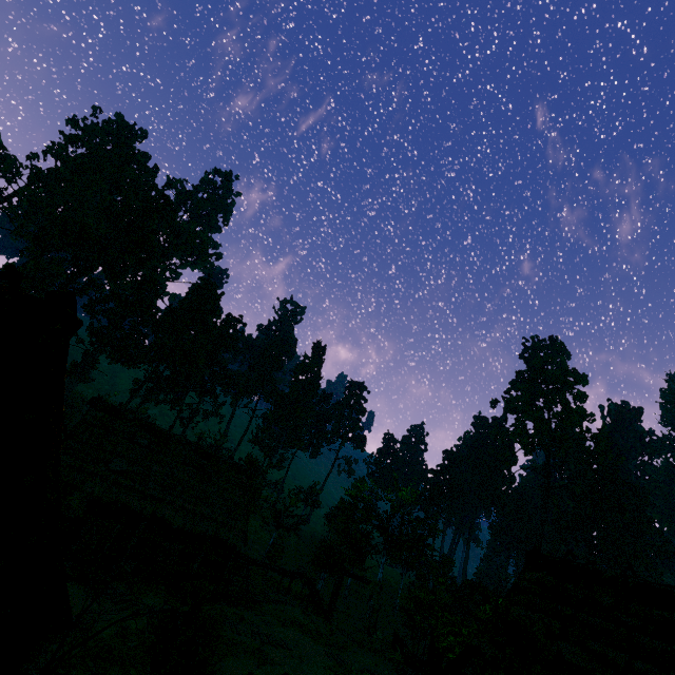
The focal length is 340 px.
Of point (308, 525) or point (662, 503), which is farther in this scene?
point (662, 503)

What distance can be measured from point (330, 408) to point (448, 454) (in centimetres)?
2820

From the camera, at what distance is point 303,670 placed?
16.0 meters

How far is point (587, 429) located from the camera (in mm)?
54219

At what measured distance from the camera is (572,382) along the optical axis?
61.7m

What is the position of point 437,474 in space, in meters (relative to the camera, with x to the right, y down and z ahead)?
(19.82, 27.16, 67.12)

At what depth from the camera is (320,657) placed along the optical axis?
1797cm

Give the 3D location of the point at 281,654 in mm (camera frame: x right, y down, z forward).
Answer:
(-2795, 15700, 16719)

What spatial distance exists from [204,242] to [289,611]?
54.6 m

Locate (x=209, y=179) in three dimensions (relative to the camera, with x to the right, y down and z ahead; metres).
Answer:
(-28.24, -34.75, 74.38)

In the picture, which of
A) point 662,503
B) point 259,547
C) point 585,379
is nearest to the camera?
point 259,547

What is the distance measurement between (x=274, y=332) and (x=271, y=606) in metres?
58.8

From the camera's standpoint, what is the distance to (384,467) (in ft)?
245

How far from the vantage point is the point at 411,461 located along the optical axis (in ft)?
254

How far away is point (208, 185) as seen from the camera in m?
74.9

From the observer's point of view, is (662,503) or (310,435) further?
(662,503)

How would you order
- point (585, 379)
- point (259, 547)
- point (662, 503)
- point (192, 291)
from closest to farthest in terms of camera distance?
1. point (259, 547)
2. point (192, 291)
3. point (585, 379)
4. point (662, 503)

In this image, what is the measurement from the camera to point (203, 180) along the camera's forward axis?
244 feet

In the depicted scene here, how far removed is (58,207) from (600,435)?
93087mm

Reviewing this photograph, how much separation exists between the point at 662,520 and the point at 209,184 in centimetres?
12677

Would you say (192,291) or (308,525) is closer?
(192,291)

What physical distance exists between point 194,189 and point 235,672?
76418mm

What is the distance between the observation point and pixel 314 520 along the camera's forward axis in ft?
234
